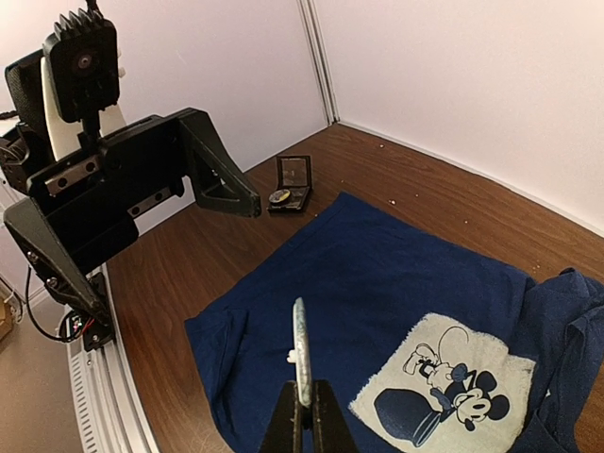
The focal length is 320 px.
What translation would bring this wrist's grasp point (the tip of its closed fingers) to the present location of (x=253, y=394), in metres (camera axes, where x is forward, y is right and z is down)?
(0.258, -0.067, 0.154)

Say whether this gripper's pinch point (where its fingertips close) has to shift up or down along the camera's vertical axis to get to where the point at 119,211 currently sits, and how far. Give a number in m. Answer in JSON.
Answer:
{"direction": "up", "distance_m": 0.062}

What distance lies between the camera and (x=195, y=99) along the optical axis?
0.670m

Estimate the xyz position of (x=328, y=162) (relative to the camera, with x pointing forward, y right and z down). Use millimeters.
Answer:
(716, 50, -139)

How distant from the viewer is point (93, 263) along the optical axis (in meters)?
0.171

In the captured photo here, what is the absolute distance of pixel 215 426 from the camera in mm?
322

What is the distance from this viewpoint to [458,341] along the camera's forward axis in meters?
0.343

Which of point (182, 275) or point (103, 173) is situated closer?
point (103, 173)

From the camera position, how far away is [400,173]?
0.628 m

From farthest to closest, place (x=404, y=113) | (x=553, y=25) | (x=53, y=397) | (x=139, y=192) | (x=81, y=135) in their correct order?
(x=404, y=113) → (x=53, y=397) → (x=553, y=25) → (x=139, y=192) → (x=81, y=135)

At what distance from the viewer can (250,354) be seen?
0.394m

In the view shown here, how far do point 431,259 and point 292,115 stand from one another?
1.894ft

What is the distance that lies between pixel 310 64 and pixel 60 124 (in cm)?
78.2

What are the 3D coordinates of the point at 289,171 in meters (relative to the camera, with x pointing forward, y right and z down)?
(0.652, -0.036, -0.109)

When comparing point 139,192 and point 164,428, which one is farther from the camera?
point 164,428

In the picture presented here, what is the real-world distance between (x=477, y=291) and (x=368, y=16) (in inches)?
23.49

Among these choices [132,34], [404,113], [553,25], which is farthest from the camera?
[404,113]

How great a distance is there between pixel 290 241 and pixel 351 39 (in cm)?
51.0

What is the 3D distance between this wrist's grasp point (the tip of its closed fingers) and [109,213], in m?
0.163

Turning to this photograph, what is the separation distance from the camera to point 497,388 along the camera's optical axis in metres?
0.277

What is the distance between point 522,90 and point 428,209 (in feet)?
0.899

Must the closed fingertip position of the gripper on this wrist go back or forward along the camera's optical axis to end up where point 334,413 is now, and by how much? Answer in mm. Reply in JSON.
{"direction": "back", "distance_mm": 22}

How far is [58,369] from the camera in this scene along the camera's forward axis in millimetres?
418

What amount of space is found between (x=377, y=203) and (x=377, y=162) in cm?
14.2

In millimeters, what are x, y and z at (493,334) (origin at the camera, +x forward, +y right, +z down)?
(323, 223, 132)

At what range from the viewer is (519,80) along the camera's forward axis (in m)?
0.419

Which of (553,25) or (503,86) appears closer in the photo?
(553,25)
